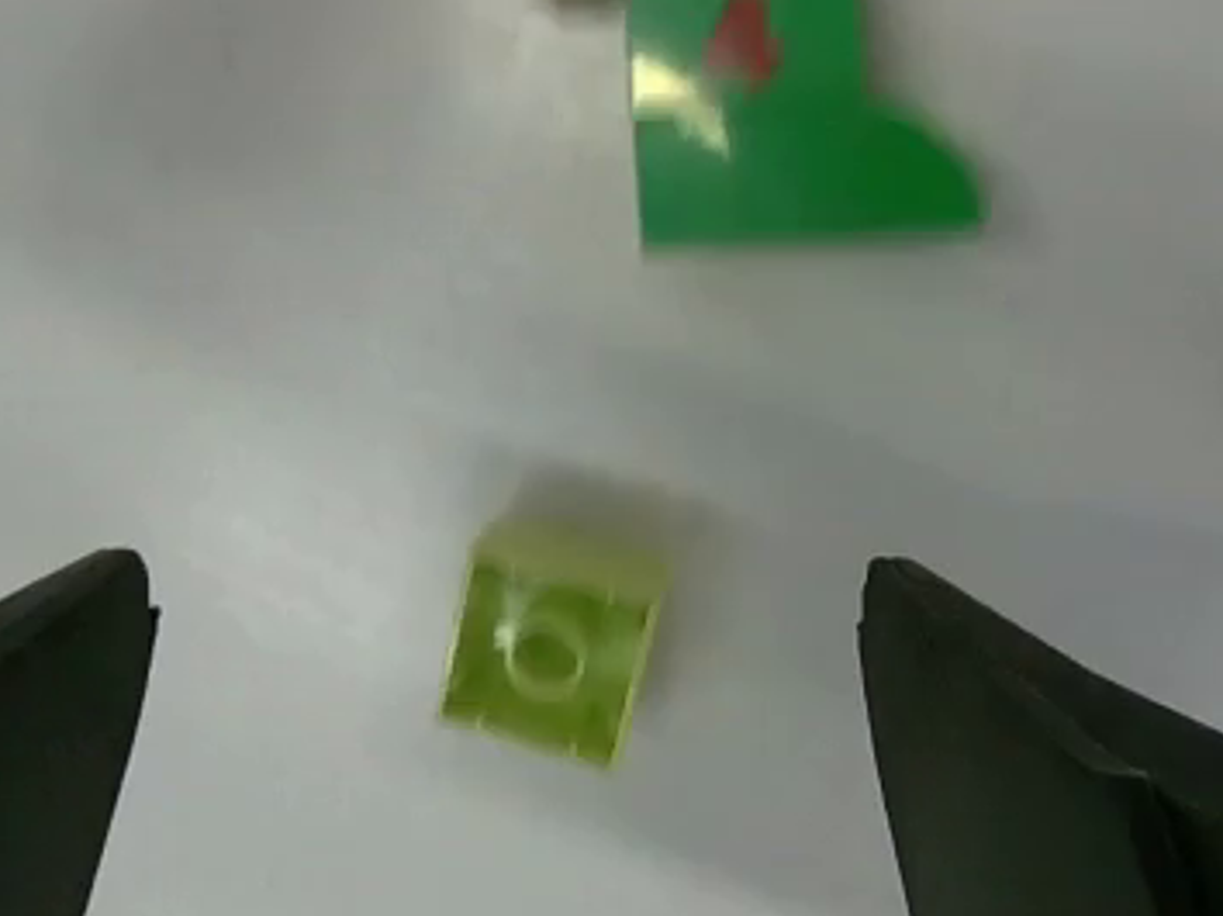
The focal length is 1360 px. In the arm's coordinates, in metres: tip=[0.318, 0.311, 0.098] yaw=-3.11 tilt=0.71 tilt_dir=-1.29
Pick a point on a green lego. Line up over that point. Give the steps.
Green lego: pixel (564, 606)
Going straight down, the gripper lands at: (626, 440)
Gap right in the image ≈ -0.007 m
Gap up in the image ≈ -0.024 m
Image right, in the arm's axes = (cos(yaw), sin(yaw)) = (cos(-3.11), sin(-3.11)) = (-1.000, -0.032)
Image up, in the arm's axes = (-sin(yaw), cos(yaw)) = (0.032, -1.000)
Move = gap right × image right + gap up × image up = -0.007 × (-1.000, -0.032) + (-0.024) × (0.032, -1.000) = (0.006, 0.024) m
New position = tip + move = (0.318, 0.311) + (0.006, 0.024) = (0.324, 0.335) m
Length of the move = √(0.006² + 0.024²) = 0.025 m
Lined up to begin with (within 0.02 m)? 0.025 ≥ 0.02, so no
